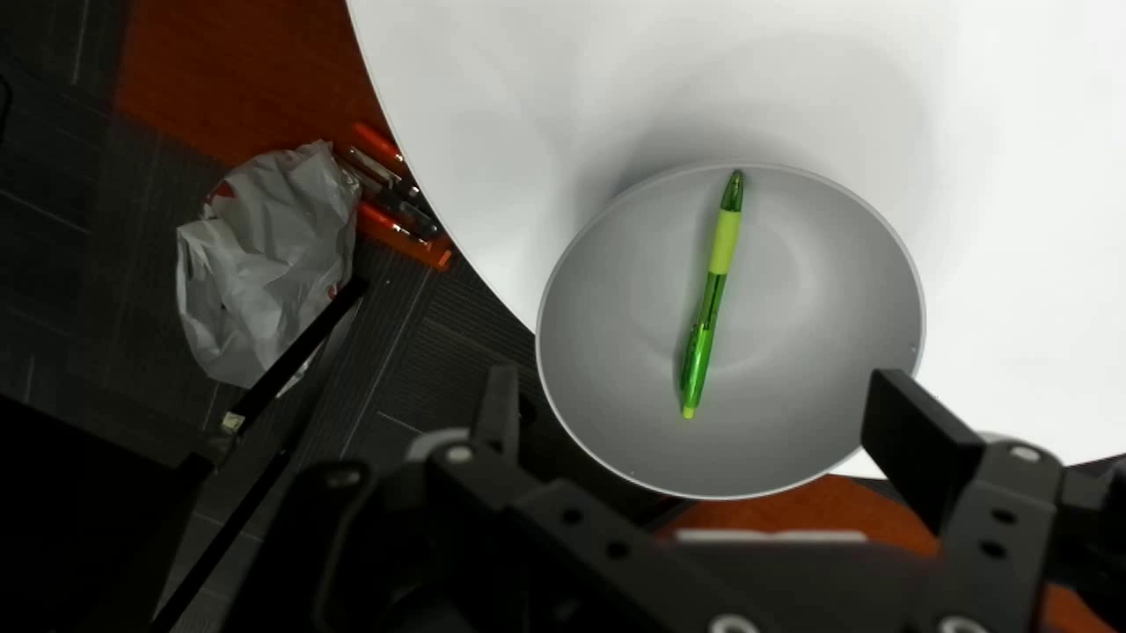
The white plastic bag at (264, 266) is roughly 9.3 inches across.
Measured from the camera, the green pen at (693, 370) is 13.3 inches away.
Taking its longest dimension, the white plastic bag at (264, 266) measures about 13.5 inches.
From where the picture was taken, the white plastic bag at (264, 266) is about 35.5 inches away.
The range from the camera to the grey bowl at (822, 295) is 13.2 inches.
